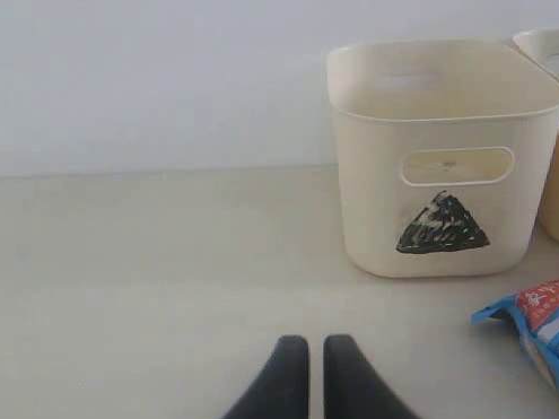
width of the triangle bin located at [445, 147] more than 30 centimetres? Answer in JSON.
=> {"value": false}
Does the triangle bin located at [445, 147] have to shift right or left so it's in the horizontal middle of the photo? Answer in JSON.
=> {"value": "left"}
